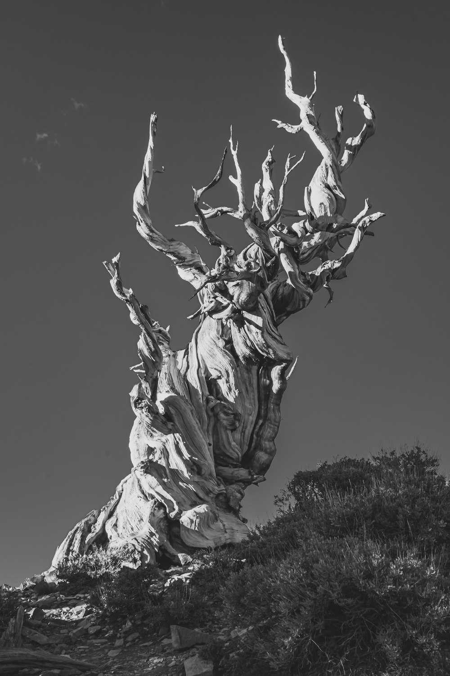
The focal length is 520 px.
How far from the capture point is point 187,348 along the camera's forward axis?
1010 centimetres

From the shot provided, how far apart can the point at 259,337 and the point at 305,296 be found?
1.65 m

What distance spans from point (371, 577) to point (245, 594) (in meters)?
1.16

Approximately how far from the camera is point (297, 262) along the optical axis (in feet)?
33.8

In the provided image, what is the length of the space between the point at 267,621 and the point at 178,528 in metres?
3.57

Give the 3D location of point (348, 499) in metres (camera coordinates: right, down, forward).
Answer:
(1.29, 1.68, 5.40)

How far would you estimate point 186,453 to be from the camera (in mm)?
8094

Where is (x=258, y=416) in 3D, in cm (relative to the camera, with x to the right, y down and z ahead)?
(60, 144, 947)

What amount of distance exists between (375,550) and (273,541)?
2038mm

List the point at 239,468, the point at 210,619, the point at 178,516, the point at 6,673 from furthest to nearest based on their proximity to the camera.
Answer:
the point at 239,468
the point at 178,516
the point at 210,619
the point at 6,673

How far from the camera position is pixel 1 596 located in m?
5.05

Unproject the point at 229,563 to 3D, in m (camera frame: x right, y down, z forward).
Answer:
(0.05, 2.50, 5.76)

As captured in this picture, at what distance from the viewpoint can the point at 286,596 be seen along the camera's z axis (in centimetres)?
384

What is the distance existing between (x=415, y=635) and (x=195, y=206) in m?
7.14

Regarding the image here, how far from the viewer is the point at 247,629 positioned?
13.4ft

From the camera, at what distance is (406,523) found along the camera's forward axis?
502 centimetres

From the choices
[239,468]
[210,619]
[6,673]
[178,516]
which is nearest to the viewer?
[6,673]

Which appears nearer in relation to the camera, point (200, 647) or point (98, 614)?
point (200, 647)

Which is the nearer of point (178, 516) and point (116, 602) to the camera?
point (116, 602)

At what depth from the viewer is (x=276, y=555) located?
5574 mm

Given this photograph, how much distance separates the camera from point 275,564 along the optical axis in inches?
181

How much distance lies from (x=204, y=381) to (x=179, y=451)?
1.57 m

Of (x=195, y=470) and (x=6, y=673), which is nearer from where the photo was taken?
(x=6, y=673)
